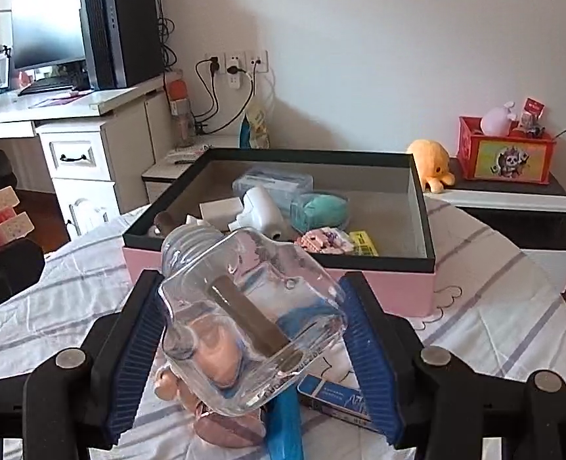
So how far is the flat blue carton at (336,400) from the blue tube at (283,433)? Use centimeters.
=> Approximately 4.4 centimeters.
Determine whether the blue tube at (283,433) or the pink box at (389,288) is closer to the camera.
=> The blue tube.
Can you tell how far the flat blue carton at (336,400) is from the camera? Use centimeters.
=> Approximately 25.2 centimeters.
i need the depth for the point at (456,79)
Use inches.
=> Approximately 51.0 inches.
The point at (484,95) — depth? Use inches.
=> Approximately 51.0 inches.
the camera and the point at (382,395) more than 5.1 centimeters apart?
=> Yes.
